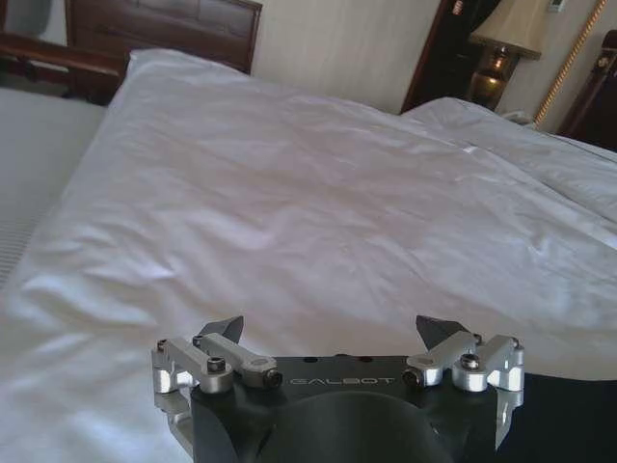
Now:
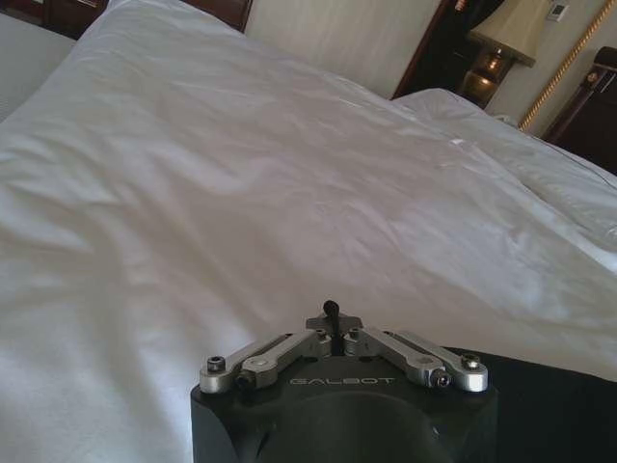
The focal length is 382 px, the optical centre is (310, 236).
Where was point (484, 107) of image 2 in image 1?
[495, 107]
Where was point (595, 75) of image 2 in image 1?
[606, 60]
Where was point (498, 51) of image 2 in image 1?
[502, 50]
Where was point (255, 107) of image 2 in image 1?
[273, 154]
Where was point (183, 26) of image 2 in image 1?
[197, 81]
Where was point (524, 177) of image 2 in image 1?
[544, 177]
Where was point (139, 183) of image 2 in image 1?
[184, 252]
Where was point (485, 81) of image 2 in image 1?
[492, 80]
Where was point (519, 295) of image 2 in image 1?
[545, 305]
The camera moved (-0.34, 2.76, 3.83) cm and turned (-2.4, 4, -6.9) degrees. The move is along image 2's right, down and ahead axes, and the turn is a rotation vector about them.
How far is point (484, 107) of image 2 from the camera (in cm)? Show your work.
Match in image 1: (495, 107)
Lens distortion: small
Corrected for the turn = (495, 107) rotated by (2.4, -4, 6.9) degrees = (480, 115)
Disparity in y = 115 - 107 = 8 px, too small to triangulate
Estimated depth ~ 255.9 cm
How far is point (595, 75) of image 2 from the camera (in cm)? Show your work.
Match in image 1: (606, 60)
Lens distortion: small
Corrected for the turn = (606, 60) rotated by (2.4, -4, 6.9) degrees = (589, 84)
Disparity in y = 84 - 75 = 9 px, too small to triangulate
Estimated depth ~ 190.4 cm
